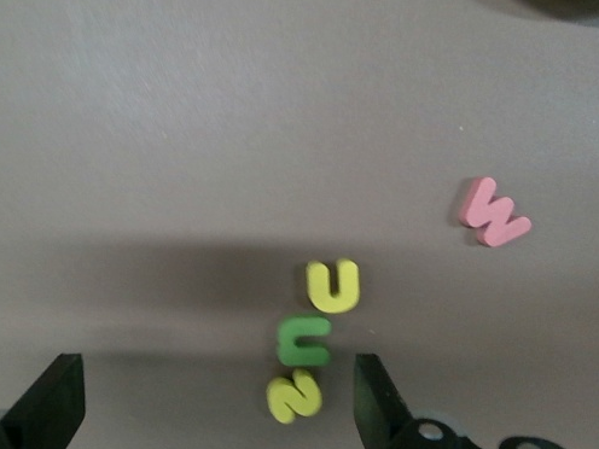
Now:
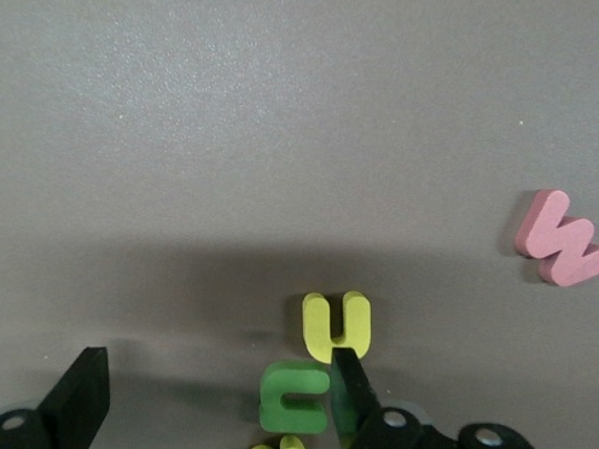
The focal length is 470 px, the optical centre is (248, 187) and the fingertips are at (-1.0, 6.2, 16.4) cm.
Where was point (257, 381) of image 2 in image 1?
[275, 329]
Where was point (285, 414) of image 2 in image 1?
[298, 352]
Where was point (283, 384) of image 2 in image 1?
[295, 330]
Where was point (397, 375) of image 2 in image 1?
[380, 319]
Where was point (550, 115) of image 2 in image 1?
[481, 122]
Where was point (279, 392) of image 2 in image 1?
[292, 336]
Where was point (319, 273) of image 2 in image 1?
[318, 246]
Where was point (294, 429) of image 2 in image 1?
[305, 362]
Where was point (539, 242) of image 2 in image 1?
[476, 215]
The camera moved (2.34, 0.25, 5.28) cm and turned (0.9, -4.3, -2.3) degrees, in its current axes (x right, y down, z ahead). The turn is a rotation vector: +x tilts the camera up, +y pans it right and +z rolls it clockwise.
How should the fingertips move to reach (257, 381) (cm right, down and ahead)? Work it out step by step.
In image 1: (275, 329)
Lens distortion: small
Without the rotation = (275, 329) rotated by (-0.9, 4.3, 2.3) degrees = (305, 340)
Disparity in x = 305 − 257 = 48 px
Pixels from centre = 305 − 248 = 57 px
Depth = (focal length × move right − pixels from centre × move ahead) ÷ disparity = (470 × 2.34 − 57 × 5.28) ÷ 48 = (1099.8 − 300.96) ÷ 48 = 798.84 ÷ 48 = 16.6 cm
Right of the camera = (x − centre x) × depth ÷ focal length = (257 − 248) × 16.6 ÷ 470 = 0.3 cm
Down from the camera = (y − centre y) × depth ÷ focal length = (381 − 187) × 16.6 ÷ 470 = 6.9 cm
Offset = (right, down, depth) − fingertips = (0.3, 6.9, 16.6) − (-1.0, 6.2, 16.4) = (1.3, 0.7, 0.2) cm
Would closing now pinch that exact spot? yes
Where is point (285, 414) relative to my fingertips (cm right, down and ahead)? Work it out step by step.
In image 1: (298, 352)
Lens distortion: small
Without the rotation = (298, 352) rotated by (-0.9, 4.3, 2.3) degrees = (327, 365)
Disparity in y = 365 − 414 = -49 px
Pixels from centre = 365 − 187 = 178 px
Depth = (focal length × move down − pixels from centre × move ahead) ÷ disparity = (470 × 0.25 − 178 × 5.28) ÷ (-49) = (117.5 − 939.84) ÷ (-49) = -822.34 ÷ (-49) = 16.8 cm
Right of the camera = (x − centre x) × depth ÷ focal length = (285 − 248) × 16.8 ÷ 470 = 1.3 cm
Down from the camera = (y − centre y) × depth ÷ focal length = (414 − 187) × 16.8 ÷ 470 = 8.1 cm
Offset = (right, down, depth) − fingertips = (1.3, 8.1, 16.8) − (-1.0, 6.2, 16.4) = (2.3, 1.9, 0.4) cm
Would closing now pinch that exact spot? no
